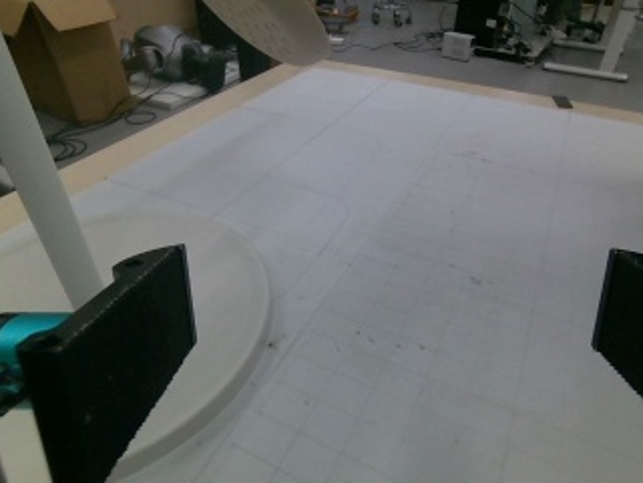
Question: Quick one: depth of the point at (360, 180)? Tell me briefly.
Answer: Somewhere near 410 millimeters.

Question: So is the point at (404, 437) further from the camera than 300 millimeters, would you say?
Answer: No.

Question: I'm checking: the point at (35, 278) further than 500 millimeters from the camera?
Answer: No.

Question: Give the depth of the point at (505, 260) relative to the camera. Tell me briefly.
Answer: 315 millimeters or so.

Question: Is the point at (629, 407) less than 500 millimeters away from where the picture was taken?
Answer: Yes.

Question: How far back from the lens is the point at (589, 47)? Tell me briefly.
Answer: Depth: 3266 millimeters.

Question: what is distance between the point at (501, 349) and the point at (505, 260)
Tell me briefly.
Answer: 86 millimeters

